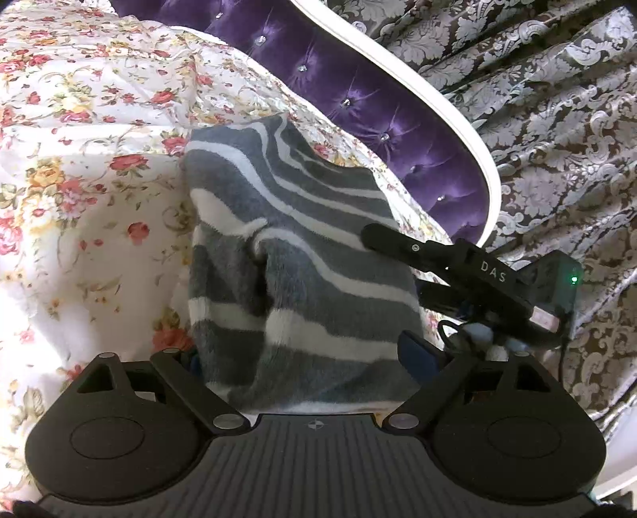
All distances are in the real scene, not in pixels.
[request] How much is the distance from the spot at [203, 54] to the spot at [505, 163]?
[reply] around 64.8 cm
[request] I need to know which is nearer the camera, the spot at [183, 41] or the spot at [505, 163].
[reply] the spot at [183, 41]
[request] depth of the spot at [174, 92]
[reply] around 20.8 cm
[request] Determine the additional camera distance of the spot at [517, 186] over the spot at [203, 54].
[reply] around 27.1 cm
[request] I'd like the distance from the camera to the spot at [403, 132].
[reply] around 47.5 cm
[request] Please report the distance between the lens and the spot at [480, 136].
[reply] around 51.6 cm
